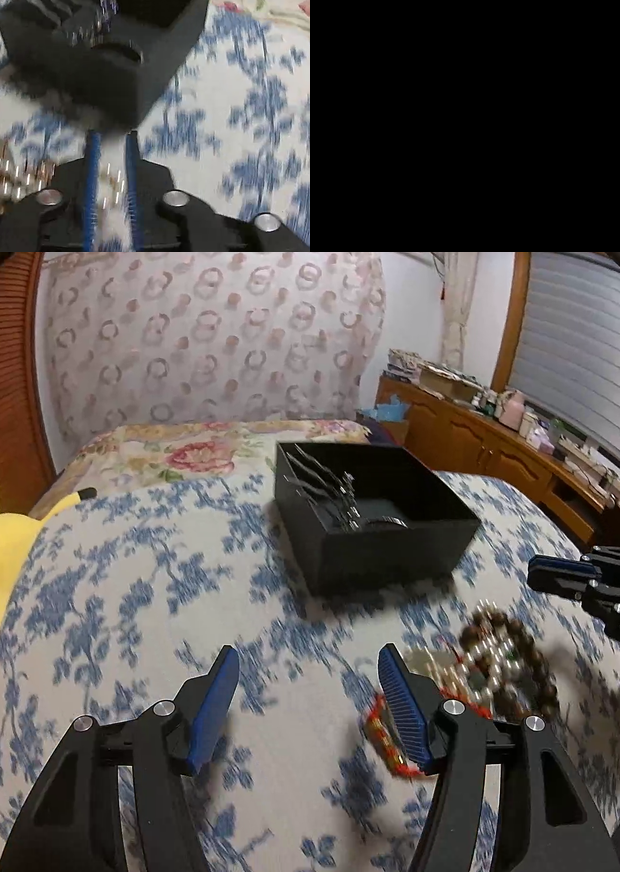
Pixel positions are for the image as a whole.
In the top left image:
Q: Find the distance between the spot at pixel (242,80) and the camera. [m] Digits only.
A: 0.234
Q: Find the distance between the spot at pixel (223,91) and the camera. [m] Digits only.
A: 0.226
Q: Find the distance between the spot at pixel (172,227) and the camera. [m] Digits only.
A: 0.079
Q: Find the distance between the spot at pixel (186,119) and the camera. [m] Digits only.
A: 0.208
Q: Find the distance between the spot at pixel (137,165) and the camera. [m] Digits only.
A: 0.102
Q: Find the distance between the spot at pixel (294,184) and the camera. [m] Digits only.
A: 0.180
